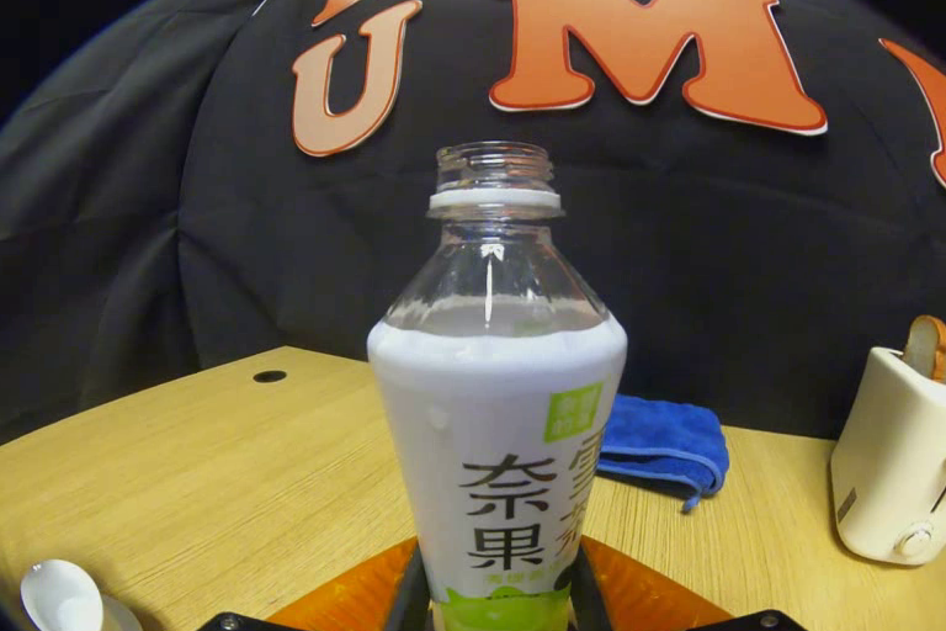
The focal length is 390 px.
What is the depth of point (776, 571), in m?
0.184
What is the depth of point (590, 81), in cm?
26.9
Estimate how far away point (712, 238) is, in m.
0.294
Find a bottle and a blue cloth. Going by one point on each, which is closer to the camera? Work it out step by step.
Bottle: at (495, 343), depth ≈ 6.9 cm
Blue cloth: at (665, 445), depth ≈ 29.6 cm
Compare the depths: 6.9 < 29.6
Answer: bottle
